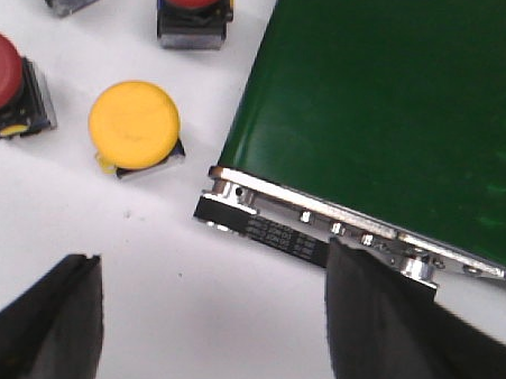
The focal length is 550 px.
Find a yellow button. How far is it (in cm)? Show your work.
Location: (134, 122)
Edges: (89, 125), (178, 125)
Size in the image = 178 - 89 = 89 px
Actual size ≈ 3.8 cm
Depth = focal length * actual size / size in the image = 550 * 3.8 / 89 = 23.5 cm
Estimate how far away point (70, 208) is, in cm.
29.7
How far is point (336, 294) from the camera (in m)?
0.122
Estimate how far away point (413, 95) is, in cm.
24.1
